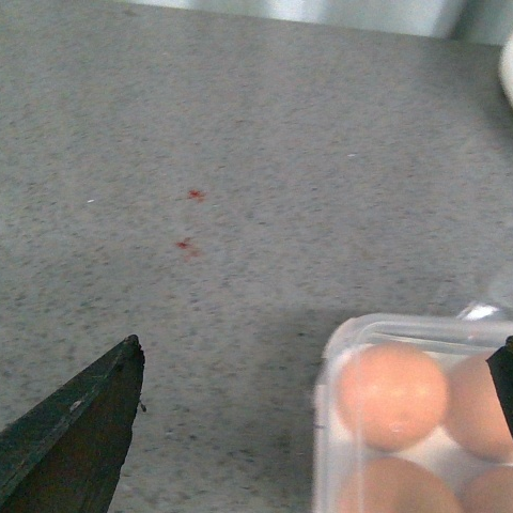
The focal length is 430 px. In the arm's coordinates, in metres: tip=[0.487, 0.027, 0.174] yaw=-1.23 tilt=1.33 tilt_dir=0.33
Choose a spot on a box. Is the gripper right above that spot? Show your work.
Box: at (434, 456)
Where the gripper would land: (282, 500)
Gap right in the picture ≈ 0.053 m
Gap up in the picture ≈ 0.005 m
Picture right, in the arm's axes = (cos(yaw), sin(yaw)) = (cos(-1.23), sin(-1.23)) = (0.334, -0.942)
Picture up, in the arm's axes = (-sin(yaw), cos(yaw)) = (0.942, 0.334)
Move = gap right * picture right + gap up * picture up = 0.053 * (0.334, -0.942) + 0.005 * (0.942, 0.334) = (0.022, -0.048) m
New position = tip + move = (0.487, 0.027) + (0.022, -0.048) = (0.509, -0.021) m
Distance to move = sqrt(0.022^2 + (-0.048)^2) = 0.053 m
Lined up (within 0.02 m)? 0.053 >= 0.02, so no
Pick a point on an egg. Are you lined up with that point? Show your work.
Egg: at (391, 387)
Where the gripper would land: (282, 500)
Gap right in the picture ≈ 0.035 m
Gap up in the picture ≈ 0.020 m
Picture right, in the arm's axes = (cos(yaw), sin(yaw)) = (cos(-1.23), sin(-1.23)) = (0.334, -0.942)
Picture up, in the arm's axes = (-sin(yaw), cos(yaw)) = (0.942, 0.334)
Move = gap right * picture right + gap up * picture up = 0.035 * (0.334, -0.942) + 0.020 * (0.942, 0.334) = (0.031, -0.026) m
New position = tip + move = (0.487, 0.027) + (0.031, -0.026) = (0.518, 0.001) m
Distance to move = sqrt(0.031^2 + (-0.026)^2) = 0.040 m
Lined up (within 0.02 m)? 0.040 >= 0.02, so no
